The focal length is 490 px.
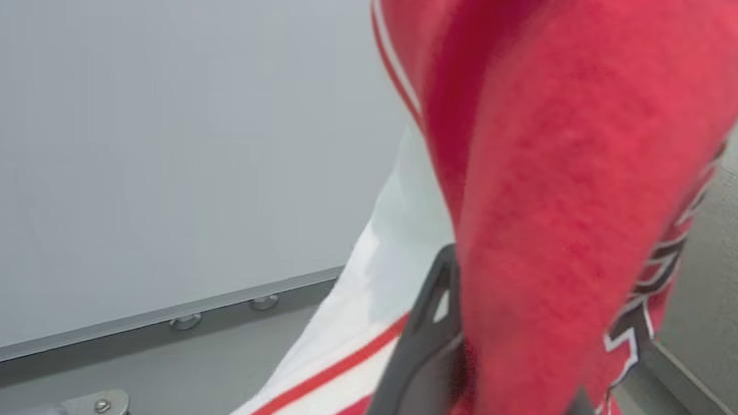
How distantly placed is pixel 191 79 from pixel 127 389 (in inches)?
15.39

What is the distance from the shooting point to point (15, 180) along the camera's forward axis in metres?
0.519

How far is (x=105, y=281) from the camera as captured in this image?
60.4 centimetres

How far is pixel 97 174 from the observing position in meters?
0.539

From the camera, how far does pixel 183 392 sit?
63.7cm

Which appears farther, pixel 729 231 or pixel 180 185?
pixel 180 185

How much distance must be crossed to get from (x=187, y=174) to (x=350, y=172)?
0.595 ft

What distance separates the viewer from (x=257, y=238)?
0.638 meters

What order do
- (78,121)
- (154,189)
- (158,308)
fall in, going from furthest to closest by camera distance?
(158,308)
(154,189)
(78,121)

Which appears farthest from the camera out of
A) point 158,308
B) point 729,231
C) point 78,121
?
point 158,308

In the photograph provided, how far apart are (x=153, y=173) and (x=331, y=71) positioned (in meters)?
0.213

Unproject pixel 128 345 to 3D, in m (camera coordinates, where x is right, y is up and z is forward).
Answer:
(-0.314, -0.185, 0.706)

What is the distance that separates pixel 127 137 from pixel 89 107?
4.1cm

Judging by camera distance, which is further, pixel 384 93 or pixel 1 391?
pixel 1 391

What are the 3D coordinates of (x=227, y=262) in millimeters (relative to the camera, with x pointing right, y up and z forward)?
(-169, -68, 642)

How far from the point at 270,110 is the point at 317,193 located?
4.76 inches

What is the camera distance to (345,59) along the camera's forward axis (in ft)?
1.808

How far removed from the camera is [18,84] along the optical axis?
477 millimetres

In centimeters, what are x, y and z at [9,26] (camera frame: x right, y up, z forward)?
(-28.9, 14.7, 45.3)

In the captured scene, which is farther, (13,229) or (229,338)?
(229,338)

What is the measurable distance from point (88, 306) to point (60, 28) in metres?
0.310

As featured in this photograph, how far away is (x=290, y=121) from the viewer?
0.571m

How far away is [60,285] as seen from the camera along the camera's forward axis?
0.589 m
